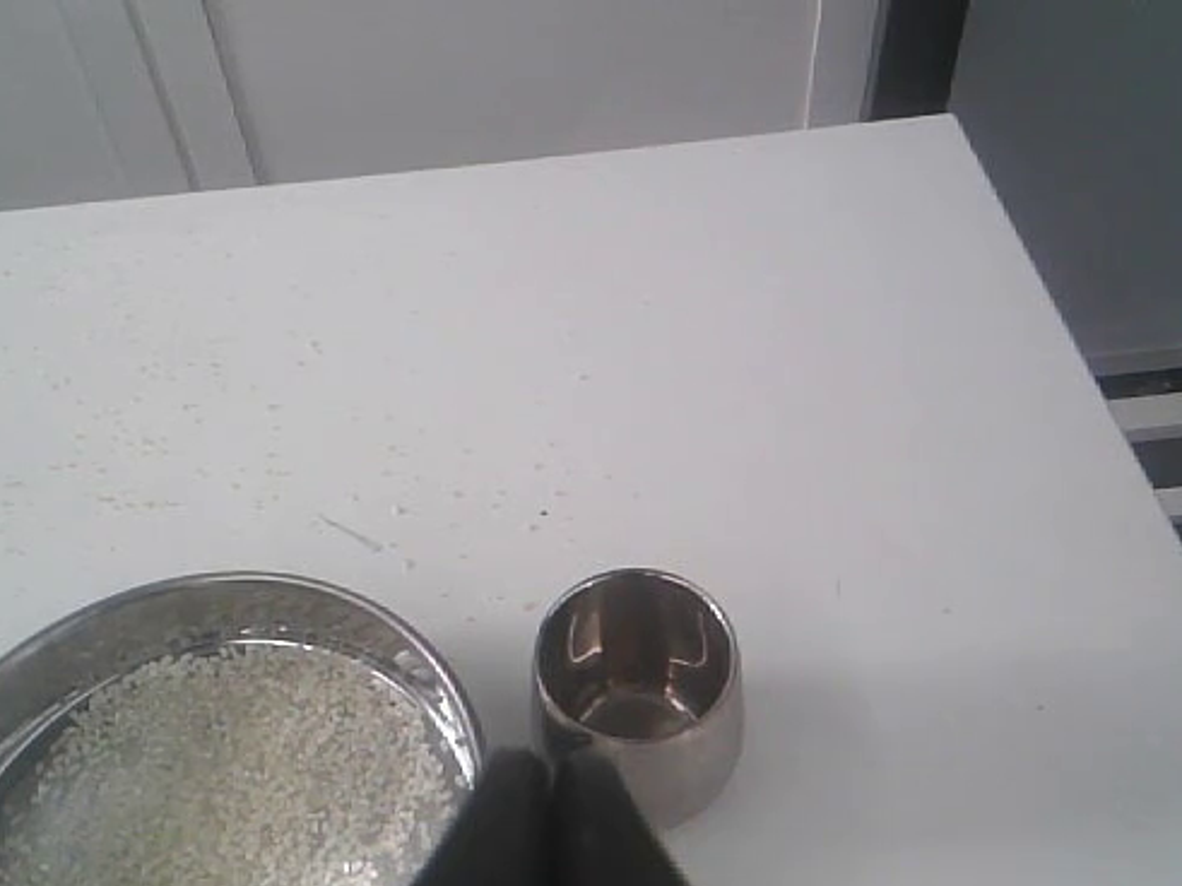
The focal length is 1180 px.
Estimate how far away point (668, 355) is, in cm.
58.0
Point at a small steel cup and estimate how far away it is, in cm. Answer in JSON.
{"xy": [636, 660], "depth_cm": 43.5}
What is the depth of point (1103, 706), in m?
0.441
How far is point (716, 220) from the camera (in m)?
0.643
